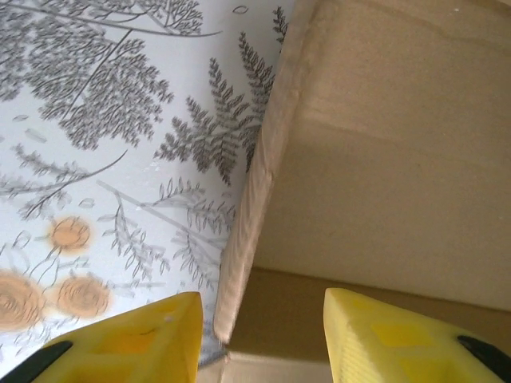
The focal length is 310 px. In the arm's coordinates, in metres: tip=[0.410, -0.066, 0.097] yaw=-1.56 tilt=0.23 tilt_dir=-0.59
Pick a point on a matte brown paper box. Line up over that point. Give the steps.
Matte brown paper box: at (378, 187)
Going straight down, the gripper lands at: (244, 219)
Error right in the image: about 0.074 m
Error up in the image: about 0.015 m
Image right, in the arm's axes = (cos(yaw), sin(yaw)) = (cos(-1.56), sin(-1.56)) = (0.011, -1.000)
Image up, in the arm's axes = (-sin(yaw), cos(yaw)) = (1.000, 0.011)
Move = error right * image right + error up * image up = 0.074 * (0.011, -1.000) + 0.015 * (1.000, 0.011) = (0.016, -0.074) m
Goal = tip + move = (0.410, -0.066) + (0.016, -0.074) = (0.426, -0.140) m
Length of the move = sqrt(0.016^2 + (-0.074)^2) = 0.076 m
Already lined up (within 0.02 m)? 0.076 >= 0.02, so no
